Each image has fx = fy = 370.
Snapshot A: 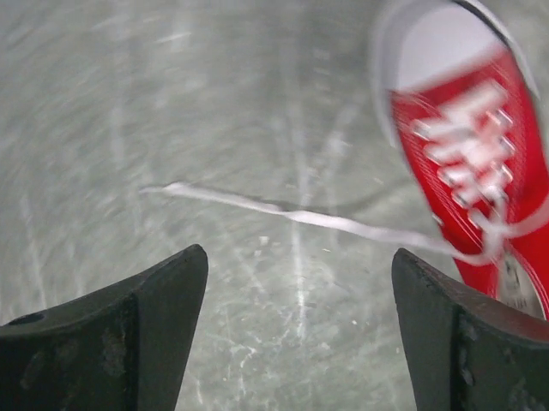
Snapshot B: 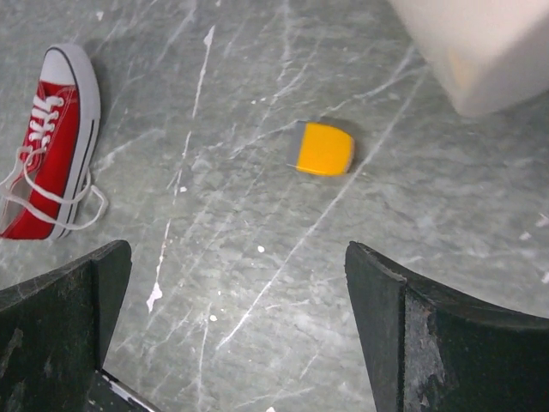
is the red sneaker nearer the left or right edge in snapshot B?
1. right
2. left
2

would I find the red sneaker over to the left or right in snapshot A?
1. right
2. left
1

